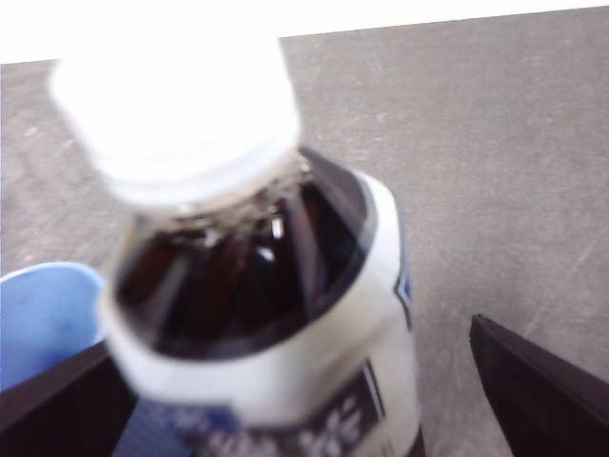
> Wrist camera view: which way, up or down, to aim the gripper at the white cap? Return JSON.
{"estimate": "up"}
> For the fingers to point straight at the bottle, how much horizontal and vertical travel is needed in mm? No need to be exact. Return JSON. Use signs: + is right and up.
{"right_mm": -9, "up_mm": 39}
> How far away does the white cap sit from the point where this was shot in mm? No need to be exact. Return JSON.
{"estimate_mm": 77}
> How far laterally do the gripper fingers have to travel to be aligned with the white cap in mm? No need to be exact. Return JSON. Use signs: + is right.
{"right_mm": -24}
